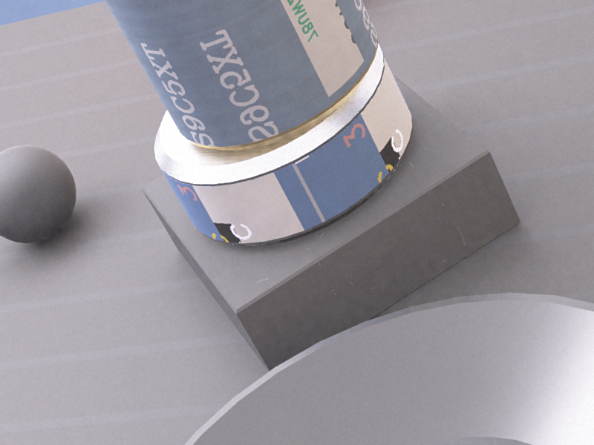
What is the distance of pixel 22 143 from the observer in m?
0.768

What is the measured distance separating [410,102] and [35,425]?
6.87 inches

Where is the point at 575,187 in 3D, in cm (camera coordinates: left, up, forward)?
(-9.4, 1.2, 57.4)

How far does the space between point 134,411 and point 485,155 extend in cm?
14.8

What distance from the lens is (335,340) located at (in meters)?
0.523

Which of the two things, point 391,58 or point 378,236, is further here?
point 391,58

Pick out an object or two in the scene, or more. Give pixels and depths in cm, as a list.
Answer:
- ball (34, 193): 66.8 cm

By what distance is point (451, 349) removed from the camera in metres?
0.509

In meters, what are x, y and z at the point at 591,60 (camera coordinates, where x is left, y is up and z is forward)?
(-0.110, 0.060, 0.629)

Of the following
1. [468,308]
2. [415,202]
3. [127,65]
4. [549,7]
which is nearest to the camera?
[468,308]

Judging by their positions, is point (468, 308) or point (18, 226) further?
point (18, 226)

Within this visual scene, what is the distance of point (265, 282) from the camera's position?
547mm

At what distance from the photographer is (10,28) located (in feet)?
2.867

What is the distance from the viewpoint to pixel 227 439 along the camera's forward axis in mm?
513

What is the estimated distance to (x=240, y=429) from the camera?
515 millimetres

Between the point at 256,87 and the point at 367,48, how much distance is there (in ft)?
0.142

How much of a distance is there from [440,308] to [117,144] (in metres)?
0.255

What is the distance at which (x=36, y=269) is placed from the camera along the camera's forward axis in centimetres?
67.8
